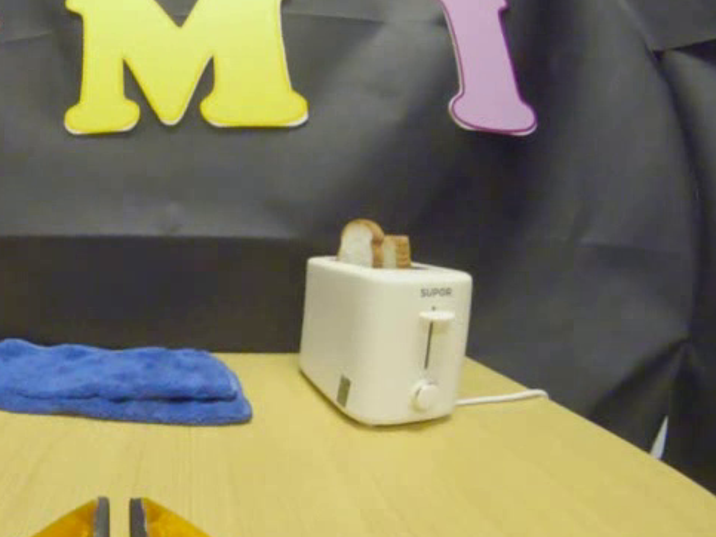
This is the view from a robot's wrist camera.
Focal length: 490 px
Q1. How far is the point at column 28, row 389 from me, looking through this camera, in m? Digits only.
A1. 0.378

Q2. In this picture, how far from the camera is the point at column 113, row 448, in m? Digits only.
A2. 0.328

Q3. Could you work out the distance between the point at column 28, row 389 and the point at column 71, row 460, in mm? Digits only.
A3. 148

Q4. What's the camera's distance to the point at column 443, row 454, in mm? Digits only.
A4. 409

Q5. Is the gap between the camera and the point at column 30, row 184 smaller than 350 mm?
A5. no

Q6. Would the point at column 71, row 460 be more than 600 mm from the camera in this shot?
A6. no

